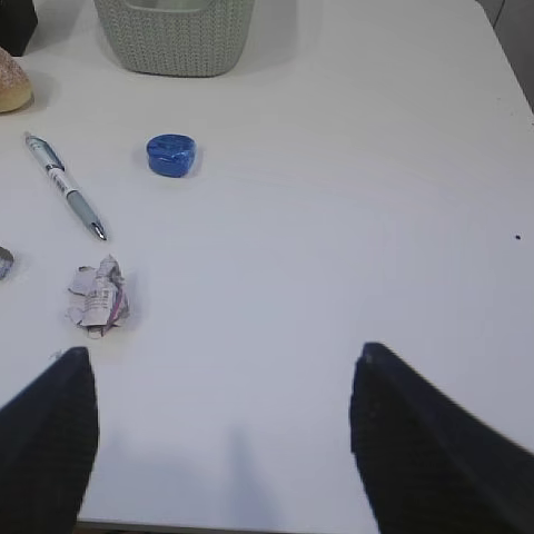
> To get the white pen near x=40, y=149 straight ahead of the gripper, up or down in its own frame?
Go down.
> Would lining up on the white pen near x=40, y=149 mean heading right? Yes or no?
No.
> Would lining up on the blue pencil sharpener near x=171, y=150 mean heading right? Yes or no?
No.
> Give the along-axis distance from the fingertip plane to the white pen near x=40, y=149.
14.5 in along the approach axis.
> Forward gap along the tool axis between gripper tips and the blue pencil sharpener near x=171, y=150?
About 14.1 in, forward only.
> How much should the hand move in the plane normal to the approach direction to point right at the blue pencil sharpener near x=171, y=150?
Go 1.4 in left and 1.8 in down.
